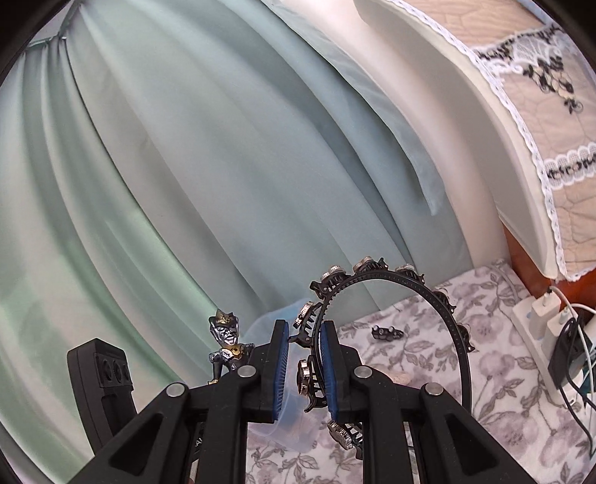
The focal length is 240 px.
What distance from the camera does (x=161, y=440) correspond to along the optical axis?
0.123 ft

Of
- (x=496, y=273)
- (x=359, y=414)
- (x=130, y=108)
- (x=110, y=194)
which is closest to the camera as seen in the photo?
(x=359, y=414)

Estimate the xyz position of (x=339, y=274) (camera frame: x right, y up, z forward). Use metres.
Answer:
(0.024, -0.019, 0.134)

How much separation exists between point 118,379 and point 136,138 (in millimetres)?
589

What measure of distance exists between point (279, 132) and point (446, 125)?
0.927 feet

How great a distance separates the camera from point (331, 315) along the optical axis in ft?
1.802

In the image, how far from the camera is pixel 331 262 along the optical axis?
0.486 metres

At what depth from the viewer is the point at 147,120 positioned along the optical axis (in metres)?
0.397

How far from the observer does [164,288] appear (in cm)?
52.8

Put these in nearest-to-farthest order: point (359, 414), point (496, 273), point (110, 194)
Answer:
1. point (359, 414)
2. point (496, 273)
3. point (110, 194)

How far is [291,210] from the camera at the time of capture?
0.457 meters

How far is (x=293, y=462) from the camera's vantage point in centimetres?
27.4

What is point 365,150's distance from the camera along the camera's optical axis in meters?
0.336

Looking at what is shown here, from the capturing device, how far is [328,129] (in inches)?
13.85

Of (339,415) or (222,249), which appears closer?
(339,415)

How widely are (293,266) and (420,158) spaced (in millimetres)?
321

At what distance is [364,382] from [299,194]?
39.4 cm

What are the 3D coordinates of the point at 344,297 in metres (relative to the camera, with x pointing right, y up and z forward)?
(0.106, -0.124, 0.514)

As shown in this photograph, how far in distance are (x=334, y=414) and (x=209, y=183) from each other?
459 mm

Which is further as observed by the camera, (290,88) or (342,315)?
(342,315)

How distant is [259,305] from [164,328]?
0.251 metres

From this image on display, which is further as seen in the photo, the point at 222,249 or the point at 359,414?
the point at 222,249

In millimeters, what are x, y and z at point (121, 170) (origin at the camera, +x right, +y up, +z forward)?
(-478, 208, 484)
